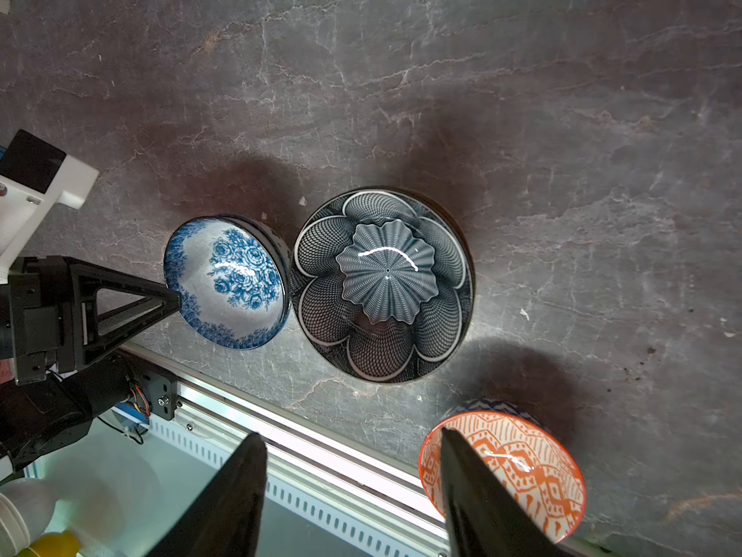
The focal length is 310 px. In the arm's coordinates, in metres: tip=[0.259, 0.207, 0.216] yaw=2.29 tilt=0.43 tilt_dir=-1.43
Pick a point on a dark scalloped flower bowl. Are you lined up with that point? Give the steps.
Dark scalloped flower bowl: at (383, 293)
Spot straight below the gripper: (420, 306)
Gap right in the picture ≈ -0.029 m
Gap up in the picture ≈ 0.004 m
Picture right, in the arm's axes = (cos(yaw), sin(yaw)) = (cos(2.29), sin(2.29)) = (-0.659, 0.752)
Picture up, in the arm's axes = (-sin(yaw), cos(yaw)) = (-0.752, -0.659)
Move = gap right × picture right + gap up × picture up = -0.029 × (-0.659, 0.752) + 0.004 × (-0.752, -0.659) = (0.016, -0.024) m
Goal = tip + move = (0.259, 0.207) + (0.016, -0.024) = (0.275, 0.183) m
Length of the move = √(0.016² + (-0.024)²) = 0.029 m
Lined up (within 0.02 m)? 0.029 ≥ 0.02, so no
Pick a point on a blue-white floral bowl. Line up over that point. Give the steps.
Blue-white floral bowl: at (225, 265)
Spot straight below the gripper: (420, 306)
Gap right in the picture ≈ -0.182 m
Gap up in the picture ≈ 0.009 m
Picture right, in the arm's axes = (cos(yaw), sin(yaw)) = (cos(2.29), sin(2.29)) = (-0.659, 0.752)
Picture up, in the arm's axes = (-sin(yaw), cos(yaw)) = (-0.752, -0.659)
Move = gap right × picture right + gap up × picture up = -0.182 × (-0.659, 0.752) + 0.009 × (-0.752, -0.659) = (0.113, -0.143) m
Goal = tip + move = (0.259, 0.207) + (0.113, -0.143) = (0.372, 0.064) m
Length of the move = √(0.113² + (-0.143)²) = 0.182 m
Already lined up (within 0.02 m)? 0.182 ≥ 0.02, so no
